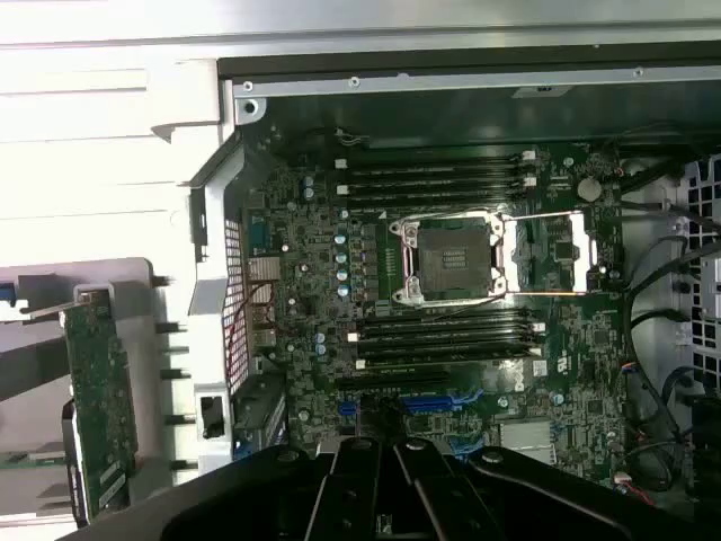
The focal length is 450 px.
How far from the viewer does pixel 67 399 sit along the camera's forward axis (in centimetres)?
36.9

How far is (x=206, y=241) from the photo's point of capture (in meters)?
0.225

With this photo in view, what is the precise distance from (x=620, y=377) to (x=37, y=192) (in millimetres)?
514

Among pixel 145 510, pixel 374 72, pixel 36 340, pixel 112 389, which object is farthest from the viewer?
pixel 36 340

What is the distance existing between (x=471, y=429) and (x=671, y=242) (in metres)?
0.233

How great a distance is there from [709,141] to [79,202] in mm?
520

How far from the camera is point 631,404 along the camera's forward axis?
0.372 meters

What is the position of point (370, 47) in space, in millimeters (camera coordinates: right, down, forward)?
(9, -191, 370)

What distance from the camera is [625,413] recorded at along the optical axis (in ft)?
1.212

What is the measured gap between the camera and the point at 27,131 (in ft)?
1.206

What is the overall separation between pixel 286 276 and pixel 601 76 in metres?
0.247

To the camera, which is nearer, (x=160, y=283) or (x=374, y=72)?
(x=374, y=72)

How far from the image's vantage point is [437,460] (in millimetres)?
102

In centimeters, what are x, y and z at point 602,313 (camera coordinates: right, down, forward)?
(20.2, 3.2, 36.7)

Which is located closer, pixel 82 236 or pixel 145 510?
pixel 145 510

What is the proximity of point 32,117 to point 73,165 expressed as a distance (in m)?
0.052

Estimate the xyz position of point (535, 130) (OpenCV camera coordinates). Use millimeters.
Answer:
(131, -108, 328)

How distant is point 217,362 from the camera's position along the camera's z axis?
209 mm

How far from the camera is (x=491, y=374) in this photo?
365 mm

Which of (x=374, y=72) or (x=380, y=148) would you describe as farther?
(x=380, y=148)

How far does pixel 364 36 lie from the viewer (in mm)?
369

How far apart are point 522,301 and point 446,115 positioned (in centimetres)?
16.6

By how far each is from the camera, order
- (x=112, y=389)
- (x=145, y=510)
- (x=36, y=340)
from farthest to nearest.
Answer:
1. (x=36, y=340)
2. (x=112, y=389)
3. (x=145, y=510)
